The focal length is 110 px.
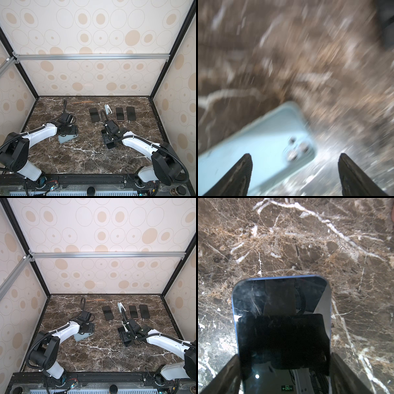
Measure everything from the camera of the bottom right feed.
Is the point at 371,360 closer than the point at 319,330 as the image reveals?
No

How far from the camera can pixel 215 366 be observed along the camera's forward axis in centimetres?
15.6

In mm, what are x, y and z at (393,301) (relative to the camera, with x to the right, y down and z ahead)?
(130, 7, 166)

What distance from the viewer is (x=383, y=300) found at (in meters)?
0.166

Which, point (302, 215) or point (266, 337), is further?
point (302, 215)

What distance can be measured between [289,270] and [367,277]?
0.108 m

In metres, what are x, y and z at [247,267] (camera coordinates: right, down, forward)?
(-0.071, -0.039, 0.160)

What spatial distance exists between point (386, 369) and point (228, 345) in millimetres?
217

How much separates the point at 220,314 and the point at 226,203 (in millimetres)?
153

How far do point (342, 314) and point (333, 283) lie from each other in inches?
1.65

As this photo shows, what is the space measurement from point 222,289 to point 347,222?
201 millimetres

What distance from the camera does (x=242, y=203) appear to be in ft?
0.531

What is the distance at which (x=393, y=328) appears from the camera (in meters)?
0.165

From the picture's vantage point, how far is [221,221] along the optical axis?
16.0 centimetres

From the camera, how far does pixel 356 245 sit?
0.166 meters

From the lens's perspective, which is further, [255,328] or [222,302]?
[222,302]

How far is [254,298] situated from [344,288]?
12.7 centimetres

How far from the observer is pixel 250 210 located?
0.162 m

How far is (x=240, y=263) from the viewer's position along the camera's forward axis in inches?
6.30

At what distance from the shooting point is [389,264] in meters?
0.167

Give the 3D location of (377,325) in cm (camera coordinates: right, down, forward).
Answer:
(10.9, 3.7, 16.5)
